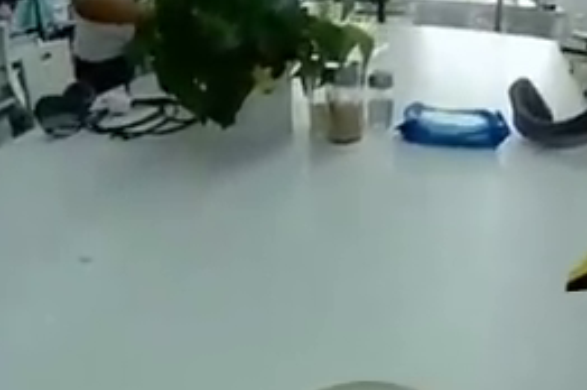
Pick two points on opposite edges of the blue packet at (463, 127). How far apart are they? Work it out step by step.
Physical size ≈ 17.6 cm
Opposite edges: (402, 122), (509, 132)
Size in pixels = √((509 − 402)² + (132 − 122)²) = 107 px
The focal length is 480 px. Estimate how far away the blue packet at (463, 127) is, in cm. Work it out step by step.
Depth = focal length × physical size / size in pixels = 480 × 17.6 / 107 = 79.0 cm
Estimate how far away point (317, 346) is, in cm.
38.9
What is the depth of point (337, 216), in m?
0.57
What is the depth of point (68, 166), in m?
0.72
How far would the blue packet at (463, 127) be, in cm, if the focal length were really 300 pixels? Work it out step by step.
Depth = focal length × physical size / size in pixels = 300 × 17.6 / 107 = 49.3 cm
